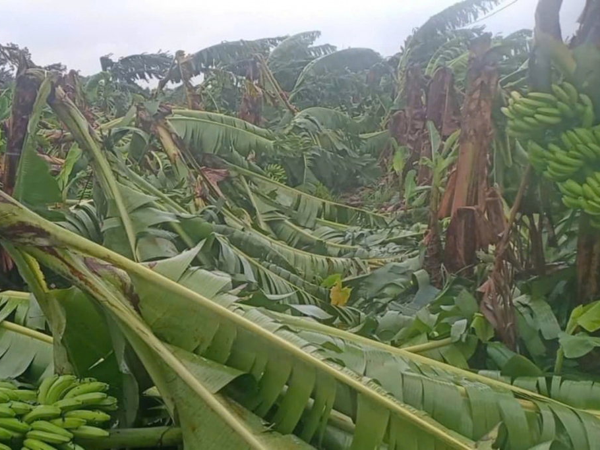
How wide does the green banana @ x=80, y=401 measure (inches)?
1.3
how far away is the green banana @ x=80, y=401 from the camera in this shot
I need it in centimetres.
259.3
